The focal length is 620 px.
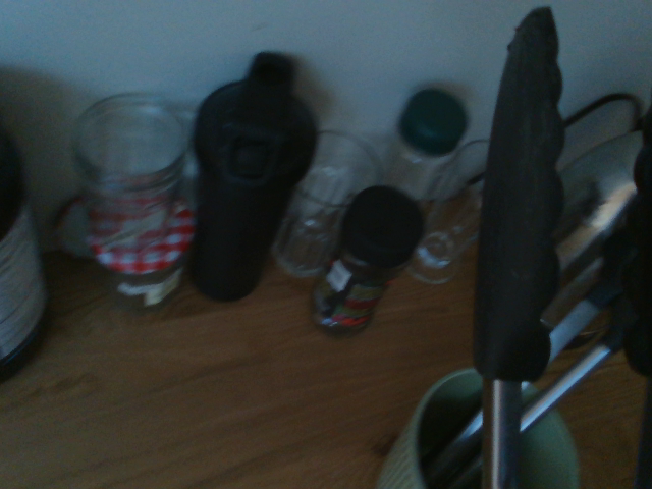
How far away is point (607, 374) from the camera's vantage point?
2.148 ft

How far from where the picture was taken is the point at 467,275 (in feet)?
2.230

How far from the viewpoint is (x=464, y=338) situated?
633mm
